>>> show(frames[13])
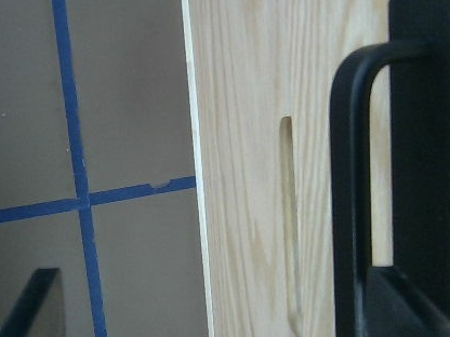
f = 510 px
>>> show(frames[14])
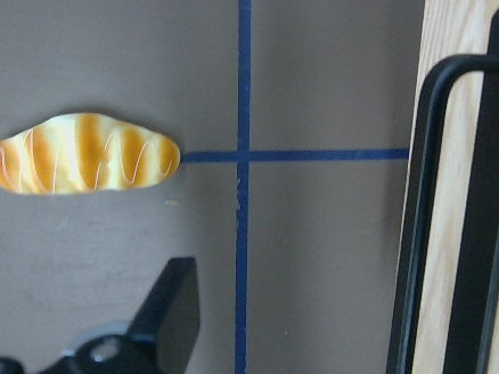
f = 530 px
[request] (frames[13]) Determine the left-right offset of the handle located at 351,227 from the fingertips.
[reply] 4.2 centimeters to the right
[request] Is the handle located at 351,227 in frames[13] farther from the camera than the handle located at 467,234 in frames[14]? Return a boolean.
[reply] false
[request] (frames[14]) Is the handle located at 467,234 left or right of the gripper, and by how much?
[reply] 4.9 centimeters to the right
